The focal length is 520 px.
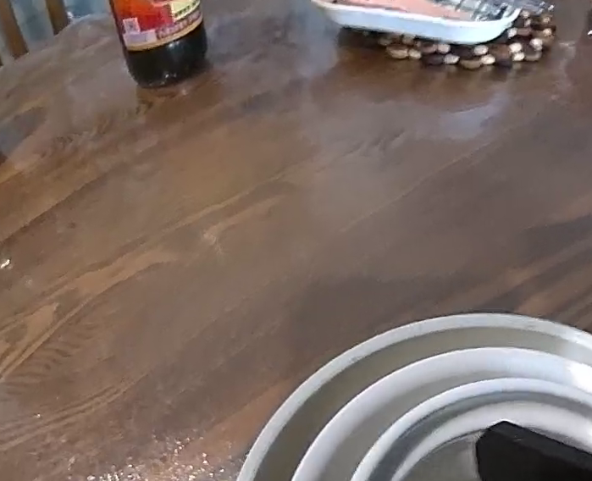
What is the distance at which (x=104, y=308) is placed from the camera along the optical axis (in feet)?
0.80

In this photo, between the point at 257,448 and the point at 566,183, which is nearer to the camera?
the point at 257,448

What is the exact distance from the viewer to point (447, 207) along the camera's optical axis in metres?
0.25

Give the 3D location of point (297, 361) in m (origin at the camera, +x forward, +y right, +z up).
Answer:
(0.207, 0.000, -0.048)

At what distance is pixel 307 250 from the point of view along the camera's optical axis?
0.25 meters

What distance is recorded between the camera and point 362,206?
26.0 cm

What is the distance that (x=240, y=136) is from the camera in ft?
1.04

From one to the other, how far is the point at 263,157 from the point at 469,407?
213 mm

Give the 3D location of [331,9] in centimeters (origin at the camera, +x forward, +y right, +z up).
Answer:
(32.8, 1.4, 15.5)

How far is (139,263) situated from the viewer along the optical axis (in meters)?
0.26

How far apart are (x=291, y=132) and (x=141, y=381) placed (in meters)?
0.17

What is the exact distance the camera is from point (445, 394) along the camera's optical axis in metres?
0.11

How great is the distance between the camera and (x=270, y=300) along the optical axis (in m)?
0.23

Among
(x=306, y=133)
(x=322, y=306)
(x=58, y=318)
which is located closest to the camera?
(x=322, y=306)

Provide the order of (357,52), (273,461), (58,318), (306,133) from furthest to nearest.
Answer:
(357,52), (306,133), (58,318), (273,461)

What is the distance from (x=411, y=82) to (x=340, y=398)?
0.852 feet

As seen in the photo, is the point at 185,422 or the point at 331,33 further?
the point at 331,33

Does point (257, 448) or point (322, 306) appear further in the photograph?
point (322, 306)

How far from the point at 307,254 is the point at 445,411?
5.50 inches

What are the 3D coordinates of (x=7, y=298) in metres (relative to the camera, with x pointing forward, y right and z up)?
(0.264, -0.166, -0.021)

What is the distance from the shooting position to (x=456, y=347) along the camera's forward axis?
13.4cm

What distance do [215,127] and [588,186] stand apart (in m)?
0.22

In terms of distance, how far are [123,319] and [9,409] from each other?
2.85 inches
